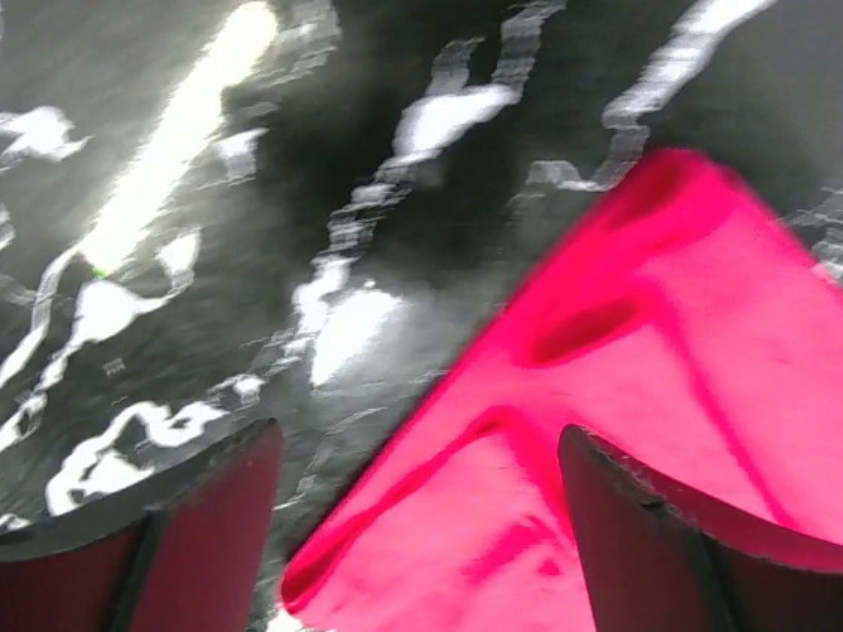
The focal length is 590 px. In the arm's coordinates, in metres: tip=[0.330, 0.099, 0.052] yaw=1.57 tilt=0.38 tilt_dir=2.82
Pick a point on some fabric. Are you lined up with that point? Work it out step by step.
Fabric: at (680, 330)
Where the gripper would land: (405, 362)
Offset right in the image ≈ 0.083 m
Offset up in the image ≈ 0.014 m
Image right, in the arm's axes = (cos(yaw), sin(yaw)) = (cos(1.57), sin(1.57)) = (0.001, 1.000)
Image up, in the arm's axes = (-sin(yaw), cos(yaw)) = (-1.000, 0.001)
Move = offset right × image right + offset up × image up = 0.083 × (0.001, 1.000) + 0.014 × (-1.000, 0.001) = (-0.014, 0.083) m
Target = tip + move = (0.330, 0.099) + (-0.014, 0.083) = (0.316, 0.182) m
Distance to move = √((-0.014)² + 0.083²) = 0.084 m
Lined up (within 0.02 m)? 0.084 ≥ 0.02, so no
